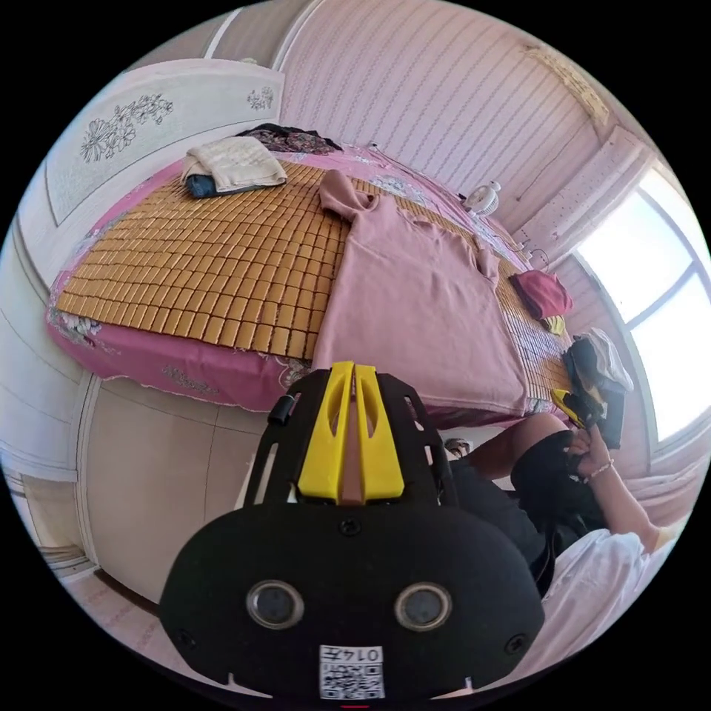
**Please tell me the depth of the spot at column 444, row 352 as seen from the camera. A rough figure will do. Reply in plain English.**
The spot at column 444, row 352 appears at a camera distance of 41 cm.

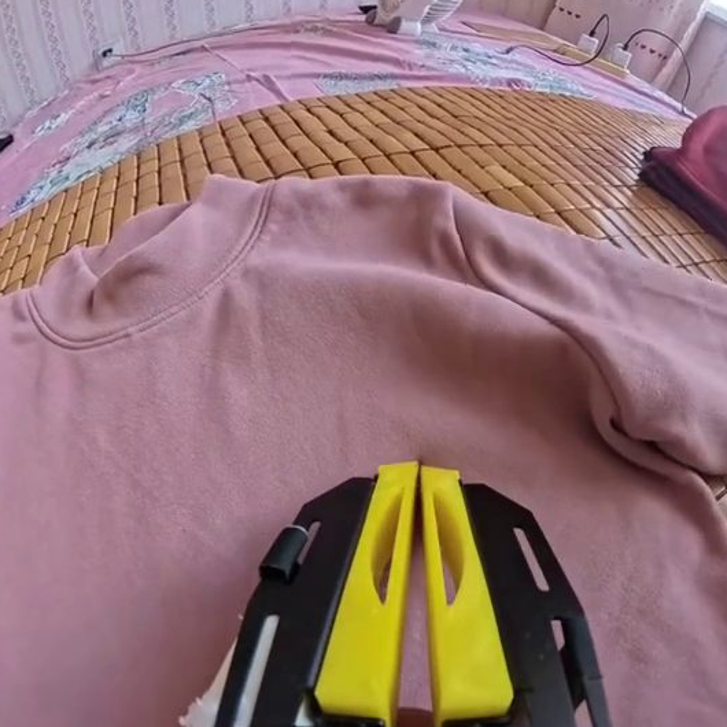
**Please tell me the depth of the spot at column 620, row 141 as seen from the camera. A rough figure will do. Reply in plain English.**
The spot at column 620, row 141 appears at a camera distance of 47 cm.

